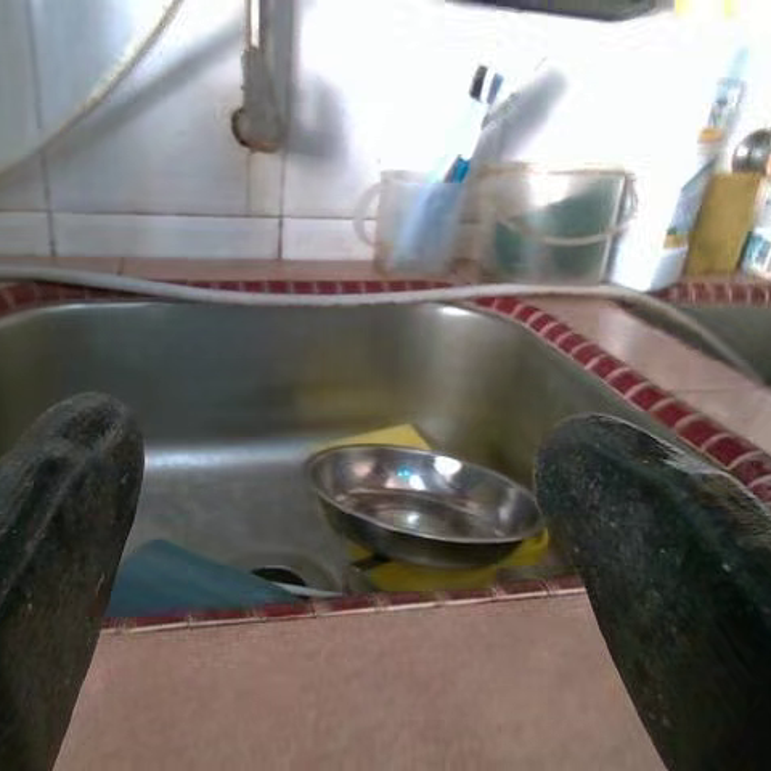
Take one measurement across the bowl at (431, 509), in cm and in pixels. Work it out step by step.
True span: about 13.2 cm
Opposite edges: (312, 484), (538, 532)
Span in pixels = sqrt((538 - 312)^2 + (532 - 484)^2) = 231 px
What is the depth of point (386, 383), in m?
0.540
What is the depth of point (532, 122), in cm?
56.3
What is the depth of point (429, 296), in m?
0.505
